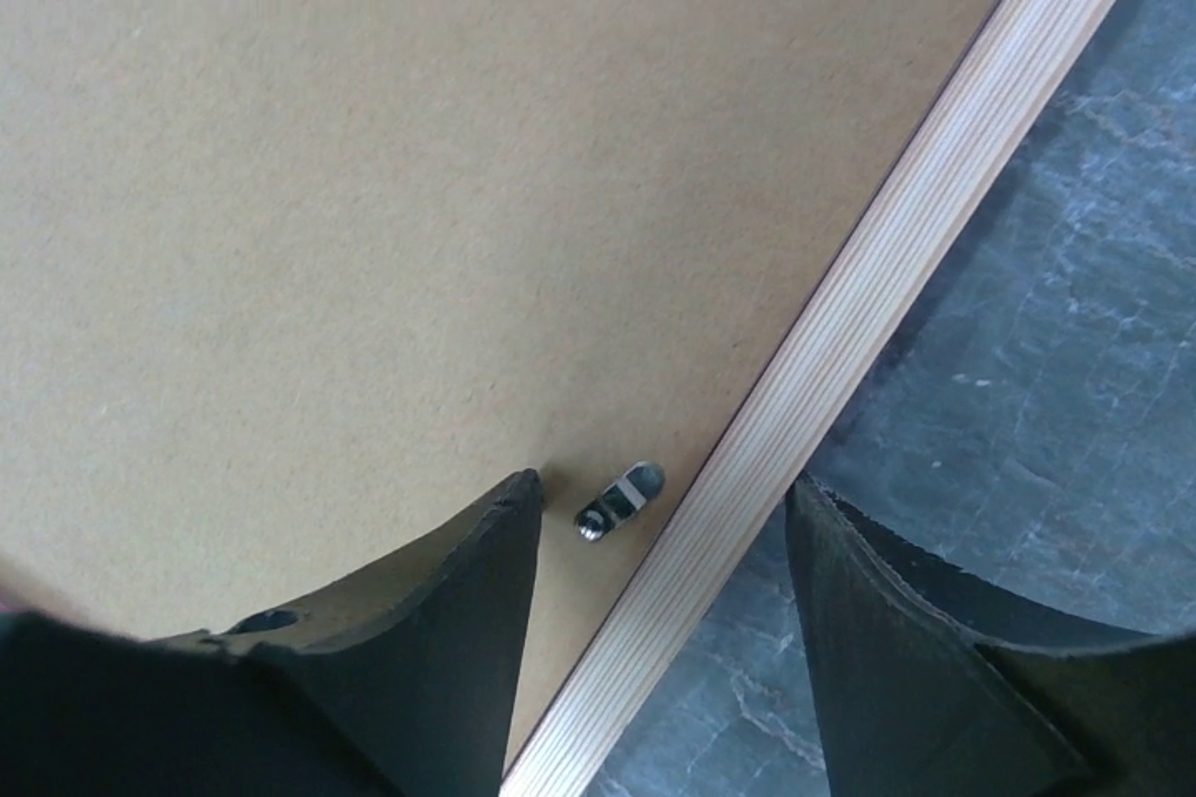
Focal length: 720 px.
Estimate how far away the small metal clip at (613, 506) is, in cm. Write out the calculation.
Real span ≈ 2.2 cm
Opposite edges: (582, 533), (659, 468)
Apparent span = √((659 - 582)² + (533 - 468)²) = 101 px
Distance from the camera = focal length × real span / apparent span = 720 × 2.2 / 101 = 15.7 cm
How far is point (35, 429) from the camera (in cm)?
17.1
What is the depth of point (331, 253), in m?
0.158
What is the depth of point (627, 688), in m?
0.156
